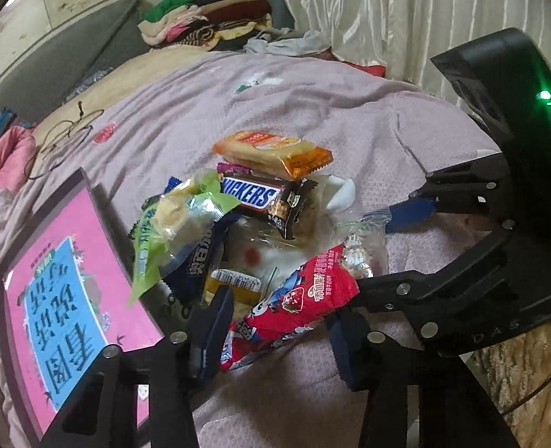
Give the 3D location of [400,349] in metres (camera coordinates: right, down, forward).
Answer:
(0.043, 0.043, 0.065)

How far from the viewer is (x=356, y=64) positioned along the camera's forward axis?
1.142 metres

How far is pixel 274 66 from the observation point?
390 mm

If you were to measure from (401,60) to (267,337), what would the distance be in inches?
61.27

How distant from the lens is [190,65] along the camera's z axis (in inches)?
20.82

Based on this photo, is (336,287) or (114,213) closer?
(336,287)

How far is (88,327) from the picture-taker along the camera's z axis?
0.141 meters

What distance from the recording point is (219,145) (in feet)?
0.662

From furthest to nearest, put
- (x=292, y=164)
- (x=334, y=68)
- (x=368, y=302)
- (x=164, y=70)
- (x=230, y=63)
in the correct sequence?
(x=164, y=70) > (x=230, y=63) > (x=334, y=68) > (x=292, y=164) > (x=368, y=302)

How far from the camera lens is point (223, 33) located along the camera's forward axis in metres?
1.177

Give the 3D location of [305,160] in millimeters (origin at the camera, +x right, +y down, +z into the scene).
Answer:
(21, -45, 161)

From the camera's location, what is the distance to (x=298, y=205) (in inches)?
5.86

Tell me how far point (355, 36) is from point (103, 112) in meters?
1.397

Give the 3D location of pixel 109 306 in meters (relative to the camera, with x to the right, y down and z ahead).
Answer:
(-0.137, 0.066, 0.153)

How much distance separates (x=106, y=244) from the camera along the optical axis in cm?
18.9

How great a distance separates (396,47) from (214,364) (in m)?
1.566

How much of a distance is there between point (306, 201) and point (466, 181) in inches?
4.62

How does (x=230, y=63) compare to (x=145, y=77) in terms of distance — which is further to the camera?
(x=145, y=77)

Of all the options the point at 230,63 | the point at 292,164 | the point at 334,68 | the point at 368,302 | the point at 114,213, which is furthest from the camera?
the point at 230,63

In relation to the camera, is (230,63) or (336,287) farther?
(230,63)

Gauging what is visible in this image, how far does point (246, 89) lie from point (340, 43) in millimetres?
1256

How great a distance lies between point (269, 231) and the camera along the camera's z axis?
16.9 centimetres

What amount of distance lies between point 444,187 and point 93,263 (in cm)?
29.8
